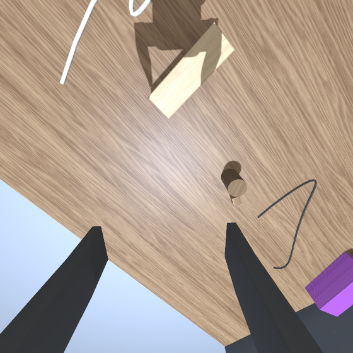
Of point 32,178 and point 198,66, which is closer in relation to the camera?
point 198,66

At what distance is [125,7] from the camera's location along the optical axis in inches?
11.60

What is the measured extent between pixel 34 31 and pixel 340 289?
2.646ft

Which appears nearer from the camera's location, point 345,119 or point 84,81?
point 84,81

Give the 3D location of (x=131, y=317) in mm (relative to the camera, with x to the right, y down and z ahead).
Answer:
(-412, 1289, 1760)

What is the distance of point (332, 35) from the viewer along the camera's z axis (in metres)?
0.312

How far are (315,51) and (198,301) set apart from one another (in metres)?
0.634

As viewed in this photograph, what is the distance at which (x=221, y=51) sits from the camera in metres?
0.275

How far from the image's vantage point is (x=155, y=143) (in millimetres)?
375

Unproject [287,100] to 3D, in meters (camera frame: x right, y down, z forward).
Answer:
(0.201, -0.137, 0.348)

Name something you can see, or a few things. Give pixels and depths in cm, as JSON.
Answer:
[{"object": "cube", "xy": [236, 200], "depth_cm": 40.4}, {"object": "cylinder", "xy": [233, 182], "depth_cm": 34.6}, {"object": "block", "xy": [191, 70], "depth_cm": 28.4}]

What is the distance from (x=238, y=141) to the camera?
376 millimetres

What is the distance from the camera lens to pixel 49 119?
35.6 cm

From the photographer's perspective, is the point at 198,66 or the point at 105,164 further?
the point at 105,164

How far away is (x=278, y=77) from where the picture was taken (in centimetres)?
33.4

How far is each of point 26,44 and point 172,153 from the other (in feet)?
0.974

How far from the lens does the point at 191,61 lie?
27.9 centimetres

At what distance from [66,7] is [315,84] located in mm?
427
